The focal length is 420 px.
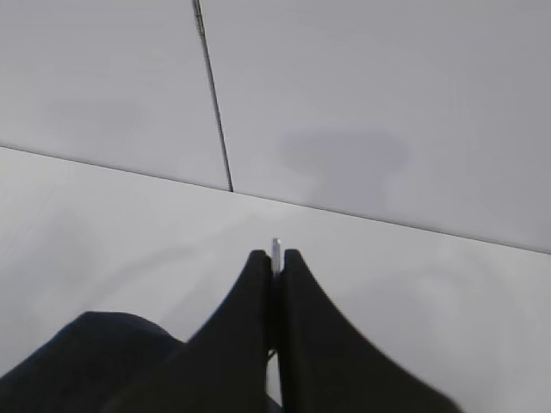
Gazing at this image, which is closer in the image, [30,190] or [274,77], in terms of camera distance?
[274,77]

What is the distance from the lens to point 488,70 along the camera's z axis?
246 mm

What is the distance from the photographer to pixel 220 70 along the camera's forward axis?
0.303 m

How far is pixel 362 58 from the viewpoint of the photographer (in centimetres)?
26.2

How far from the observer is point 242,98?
318 millimetres

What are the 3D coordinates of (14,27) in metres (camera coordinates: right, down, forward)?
(-0.205, -0.128, 0.331)

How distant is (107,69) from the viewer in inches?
13.27

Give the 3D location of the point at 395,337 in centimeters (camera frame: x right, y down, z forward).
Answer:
(8.7, 10.8, 31.2)

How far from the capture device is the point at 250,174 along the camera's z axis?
38.8 centimetres

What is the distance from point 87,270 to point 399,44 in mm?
303

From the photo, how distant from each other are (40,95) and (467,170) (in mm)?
372

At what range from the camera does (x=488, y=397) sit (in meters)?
0.282

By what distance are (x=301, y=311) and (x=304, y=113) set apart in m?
0.239

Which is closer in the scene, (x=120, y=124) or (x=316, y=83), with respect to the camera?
(x=316, y=83)

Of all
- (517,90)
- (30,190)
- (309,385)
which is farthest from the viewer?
(30,190)

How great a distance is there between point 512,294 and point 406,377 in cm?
31.7

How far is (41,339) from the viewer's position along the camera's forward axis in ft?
1.069

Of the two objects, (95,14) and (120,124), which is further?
(120,124)

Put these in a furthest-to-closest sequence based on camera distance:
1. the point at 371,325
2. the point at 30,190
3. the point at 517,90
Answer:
the point at 30,190, the point at 371,325, the point at 517,90

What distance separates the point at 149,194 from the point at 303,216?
6.10 inches

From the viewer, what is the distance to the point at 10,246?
0.386 meters

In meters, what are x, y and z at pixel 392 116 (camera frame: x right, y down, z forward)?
(0.079, -0.051, 0.291)

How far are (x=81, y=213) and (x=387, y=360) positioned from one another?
0.394m
